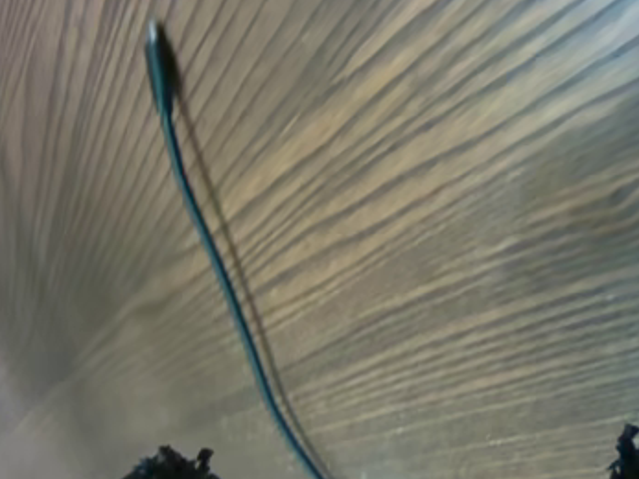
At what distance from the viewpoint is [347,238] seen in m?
0.21

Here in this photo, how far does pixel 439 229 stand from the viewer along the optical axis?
18.6 cm

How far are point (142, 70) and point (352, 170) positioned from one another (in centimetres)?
11.1

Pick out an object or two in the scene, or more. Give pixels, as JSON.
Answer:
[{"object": "cable", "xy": [234, 315]}]

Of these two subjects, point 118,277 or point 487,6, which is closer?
point 487,6

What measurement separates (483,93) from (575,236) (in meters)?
0.05

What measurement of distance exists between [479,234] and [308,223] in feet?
0.24

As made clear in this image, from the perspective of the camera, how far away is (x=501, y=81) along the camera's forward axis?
154 mm

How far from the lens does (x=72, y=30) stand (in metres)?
0.28

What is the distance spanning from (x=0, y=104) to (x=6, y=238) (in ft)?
0.37

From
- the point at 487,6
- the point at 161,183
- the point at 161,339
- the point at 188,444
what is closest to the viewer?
the point at 487,6

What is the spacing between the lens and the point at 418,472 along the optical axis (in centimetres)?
23.7

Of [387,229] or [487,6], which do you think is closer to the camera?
[487,6]

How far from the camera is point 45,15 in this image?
0.972 feet

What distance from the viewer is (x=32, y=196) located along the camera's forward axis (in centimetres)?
38.4

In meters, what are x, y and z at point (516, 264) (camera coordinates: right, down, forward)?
(0.059, 0.007, 0.171)

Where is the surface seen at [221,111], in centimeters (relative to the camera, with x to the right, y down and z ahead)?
(-3.5, -4.8, 23.6)

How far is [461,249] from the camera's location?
18.3cm
